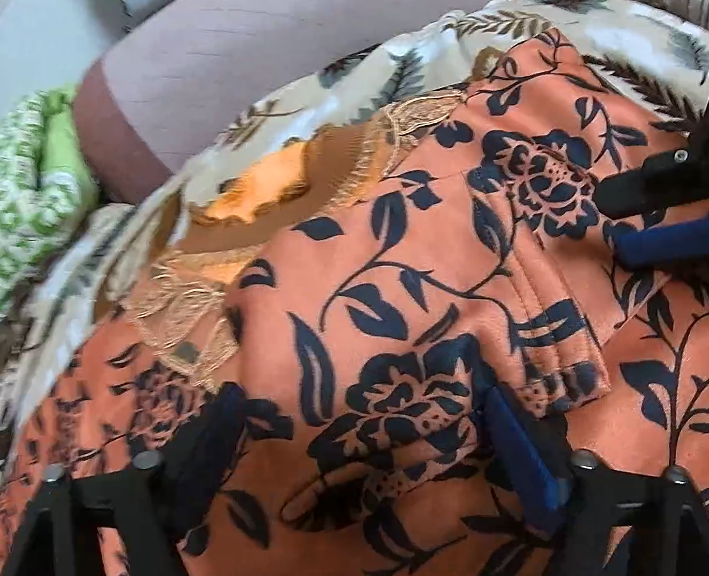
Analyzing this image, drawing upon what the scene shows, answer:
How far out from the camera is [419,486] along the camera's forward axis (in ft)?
0.37

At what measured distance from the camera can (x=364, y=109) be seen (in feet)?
0.89

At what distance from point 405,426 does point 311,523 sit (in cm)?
5.4

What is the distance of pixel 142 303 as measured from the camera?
0.757 feet

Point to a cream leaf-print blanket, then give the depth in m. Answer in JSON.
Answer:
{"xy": [411, 59], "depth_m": 0.297}

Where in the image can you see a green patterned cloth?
[7,216]

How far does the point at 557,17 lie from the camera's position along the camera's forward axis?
0.28m

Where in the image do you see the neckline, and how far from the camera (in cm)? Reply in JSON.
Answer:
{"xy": [270, 187], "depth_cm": 22.7}

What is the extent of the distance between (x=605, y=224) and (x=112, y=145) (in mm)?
510

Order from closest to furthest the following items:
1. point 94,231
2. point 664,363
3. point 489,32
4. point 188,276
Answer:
point 664,363 → point 188,276 → point 489,32 → point 94,231

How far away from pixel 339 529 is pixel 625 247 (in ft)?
0.53

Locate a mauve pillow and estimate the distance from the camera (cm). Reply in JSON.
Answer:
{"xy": [276, 35], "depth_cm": 35.9}

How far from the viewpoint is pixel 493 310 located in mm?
120

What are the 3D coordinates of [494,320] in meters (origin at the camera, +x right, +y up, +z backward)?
(0.048, -0.011, -0.118)

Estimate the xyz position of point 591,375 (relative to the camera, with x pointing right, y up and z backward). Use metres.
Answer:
(0.081, -0.030, -0.102)

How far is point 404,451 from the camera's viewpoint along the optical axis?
4.52 inches

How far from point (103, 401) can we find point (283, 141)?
0.25 m

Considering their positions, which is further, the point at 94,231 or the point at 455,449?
the point at 94,231

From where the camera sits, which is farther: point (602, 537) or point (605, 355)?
point (605, 355)

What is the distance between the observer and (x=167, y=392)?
17.4 cm

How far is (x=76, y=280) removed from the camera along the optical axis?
0.31 meters
